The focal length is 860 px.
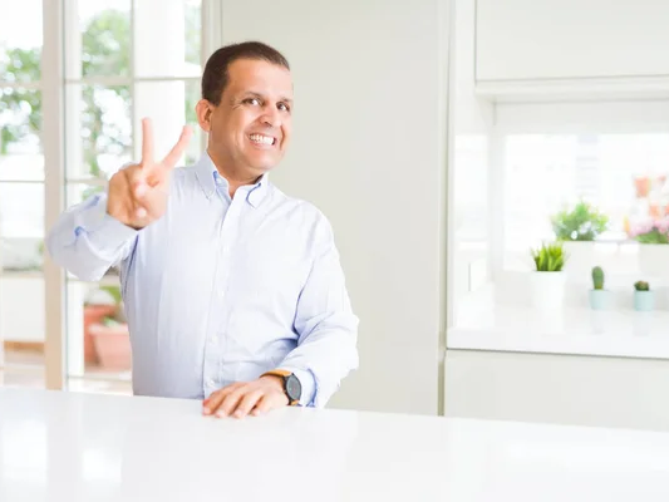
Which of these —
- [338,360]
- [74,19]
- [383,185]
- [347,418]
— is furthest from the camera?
[74,19]

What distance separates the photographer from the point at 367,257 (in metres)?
2.63

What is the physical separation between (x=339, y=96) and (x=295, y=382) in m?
1.27

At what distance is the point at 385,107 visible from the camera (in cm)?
260

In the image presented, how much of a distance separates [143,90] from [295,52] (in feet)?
2.29

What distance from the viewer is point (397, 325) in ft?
8.58

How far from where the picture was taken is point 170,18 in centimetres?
315

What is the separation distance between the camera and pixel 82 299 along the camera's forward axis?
3.28m

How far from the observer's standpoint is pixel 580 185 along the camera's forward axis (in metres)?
3.36

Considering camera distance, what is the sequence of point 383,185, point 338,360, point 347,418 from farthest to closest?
1. point 383,185
2. point 338,360
3. point 347,418

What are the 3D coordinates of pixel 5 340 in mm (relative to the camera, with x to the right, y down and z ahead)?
(-1348, 368, 3507)

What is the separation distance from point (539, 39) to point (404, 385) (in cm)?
122

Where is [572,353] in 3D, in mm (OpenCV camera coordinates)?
(697, 299, 2518)

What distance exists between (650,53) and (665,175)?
25.2 inches

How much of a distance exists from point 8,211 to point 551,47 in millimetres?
2180

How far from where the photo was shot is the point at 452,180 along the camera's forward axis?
8.46 ft

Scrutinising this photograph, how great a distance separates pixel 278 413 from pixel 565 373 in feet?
4.45

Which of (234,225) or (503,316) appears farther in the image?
(503,316)

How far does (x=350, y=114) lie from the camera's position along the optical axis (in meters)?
2.64

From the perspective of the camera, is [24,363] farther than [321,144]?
Yes

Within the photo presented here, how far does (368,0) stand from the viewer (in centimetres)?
260

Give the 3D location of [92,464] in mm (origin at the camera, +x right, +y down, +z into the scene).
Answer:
(-312, 275, 1101)
